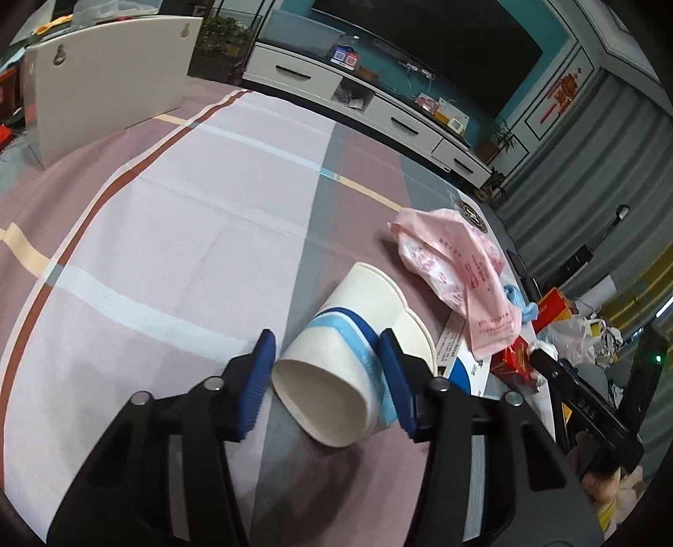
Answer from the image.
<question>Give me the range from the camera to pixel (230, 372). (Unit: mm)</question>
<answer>84 mm</answer>
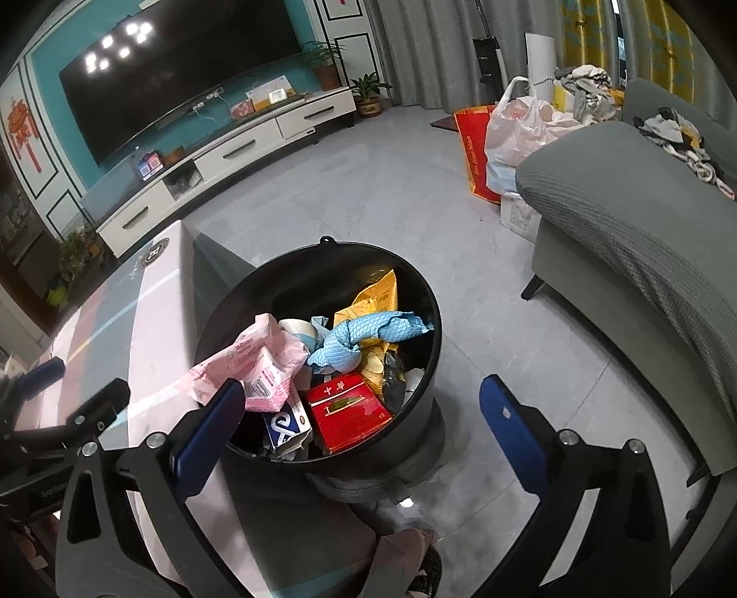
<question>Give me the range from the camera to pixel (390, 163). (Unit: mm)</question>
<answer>1331 mm</answer>
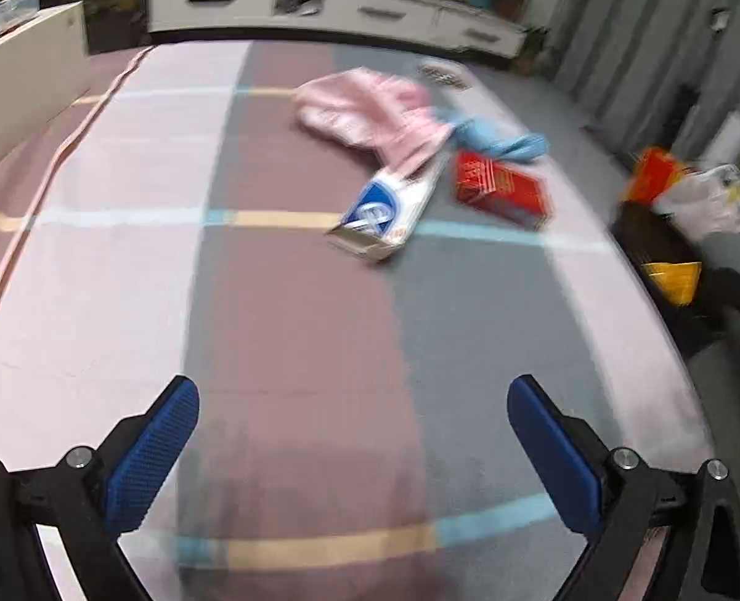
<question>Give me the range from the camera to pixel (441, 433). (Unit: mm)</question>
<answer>192 mm</answer>
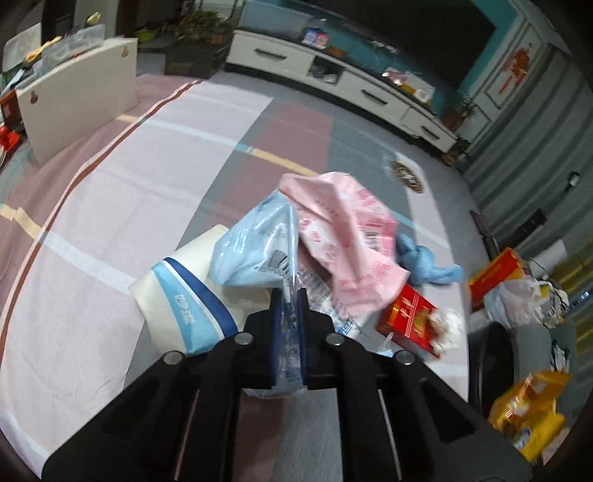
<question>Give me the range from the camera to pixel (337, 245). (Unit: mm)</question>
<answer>186 mm</answer>
